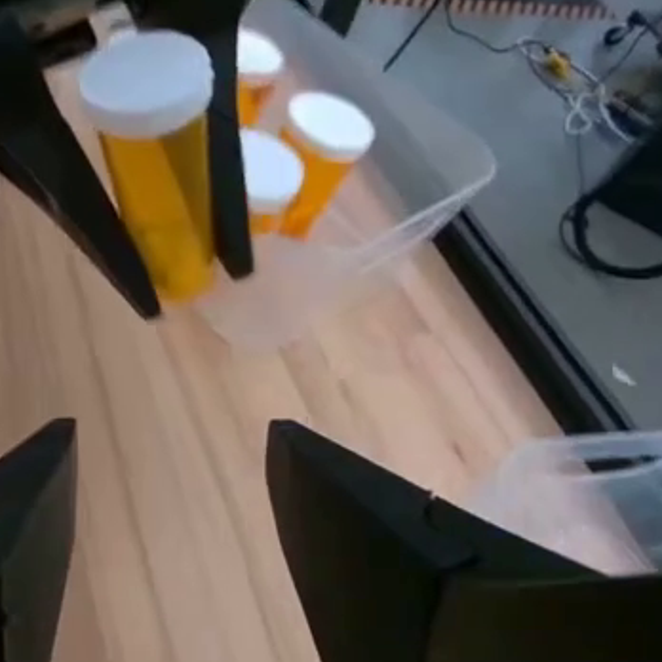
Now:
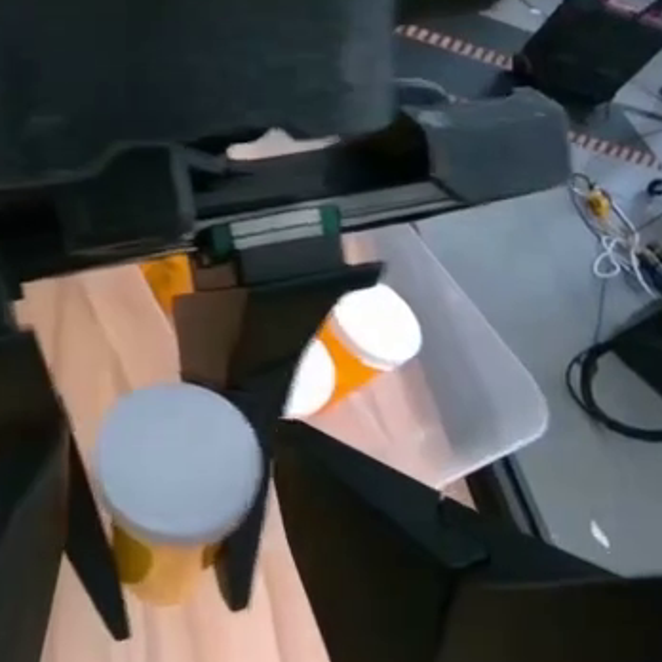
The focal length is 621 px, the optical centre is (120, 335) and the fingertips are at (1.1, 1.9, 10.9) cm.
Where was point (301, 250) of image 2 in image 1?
out of view
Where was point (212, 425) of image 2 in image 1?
[174, 54]
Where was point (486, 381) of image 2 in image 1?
[428, 150]
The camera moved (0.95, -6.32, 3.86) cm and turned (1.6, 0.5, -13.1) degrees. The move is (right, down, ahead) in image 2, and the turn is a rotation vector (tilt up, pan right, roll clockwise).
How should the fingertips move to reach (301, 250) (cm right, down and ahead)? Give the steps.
In image 1: out of view, so can't triangulate
Estimated depth ≈ 11.7 cm
Right of the camera = (x - centre x) * depth / focal length = (301 - 120) * 11.7 / 621 = 3.4 cm
Down from the camera = (y - centre y) * depth / focal length = (250 - 335) * 11.7 / 621 = -1.6 cm
From the fingertips = (right, down, depth) - fingertips = (3.4, -1.6, 11.7) - (1.1, 1.9, 10.9) = (2.3, -3.5, 0.8) cm
If I closed now, would that point be between the fingertips? no
